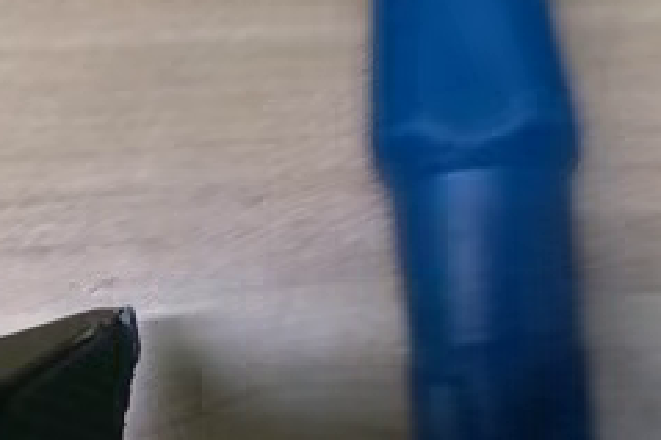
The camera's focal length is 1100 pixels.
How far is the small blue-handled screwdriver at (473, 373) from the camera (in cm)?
10.6
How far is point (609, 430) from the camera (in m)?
0.11
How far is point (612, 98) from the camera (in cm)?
11.7
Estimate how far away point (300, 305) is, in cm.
11.5
